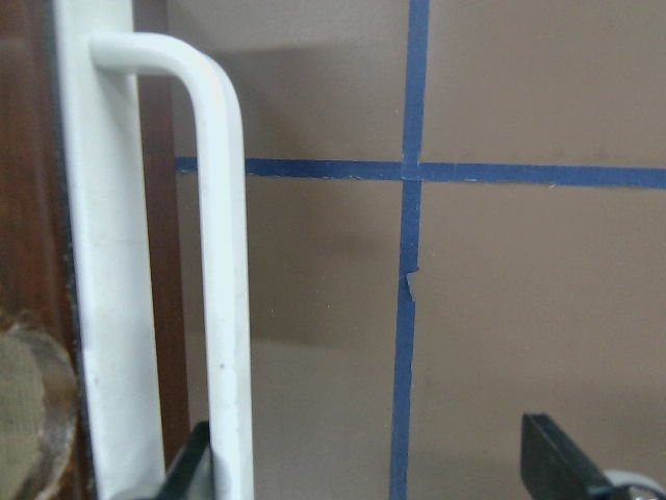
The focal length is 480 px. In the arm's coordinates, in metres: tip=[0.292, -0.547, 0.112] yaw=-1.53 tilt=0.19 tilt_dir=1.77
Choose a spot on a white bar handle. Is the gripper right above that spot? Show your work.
White bar handle: at (224, 260)
Where the gripper would land: (395, 330)
Gap right in the image ~ -0.037 m
Gap up in the image ~ 0.060 m
Image right, in the arm's axes = (cos(yaw), sin(yaw)) = (cos(-1.53), sin(-1.53)) = (0.041, -0.999)
Image up, in the arm's axes = (-sin(yaw), cos(yaw)) = (0.999, 0.041)
Move = gap right * image right + gap up * image up = -0.037 * (0.041, -0.999) + 0.060 * (0.999, 0.041) = (0.058, 0.039) m
New position = tip + move = (0.292, -0.547) + (0.058, 0.039) = (0.350, -0.508) m
Distance to move = sqrt(0.058**2 + 0.039**2) = 0.070 m
Lined up (within 0.02 m)? 0.070 >= 0.02, so no
